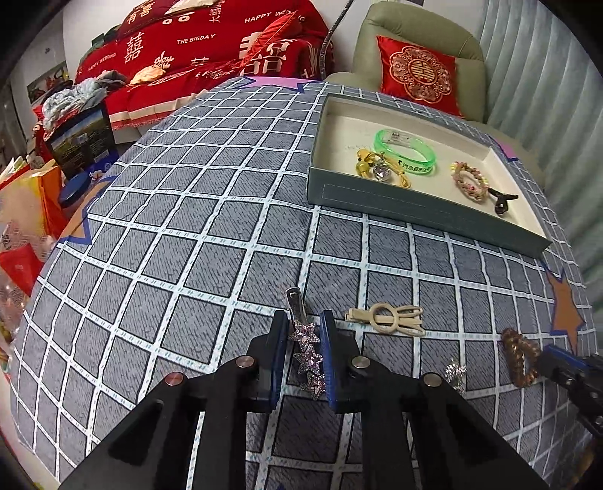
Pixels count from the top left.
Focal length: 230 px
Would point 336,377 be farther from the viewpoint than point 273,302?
No.

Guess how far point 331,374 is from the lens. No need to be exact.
Approximately 3 inches.

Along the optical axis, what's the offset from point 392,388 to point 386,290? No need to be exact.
by 3 inches

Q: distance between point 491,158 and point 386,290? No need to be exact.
Around 13 inches.

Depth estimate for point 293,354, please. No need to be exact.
5 inches, roughly.

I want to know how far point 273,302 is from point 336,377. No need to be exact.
Straight line: 3 inches.

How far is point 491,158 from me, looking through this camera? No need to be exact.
It's about 11 inches away.

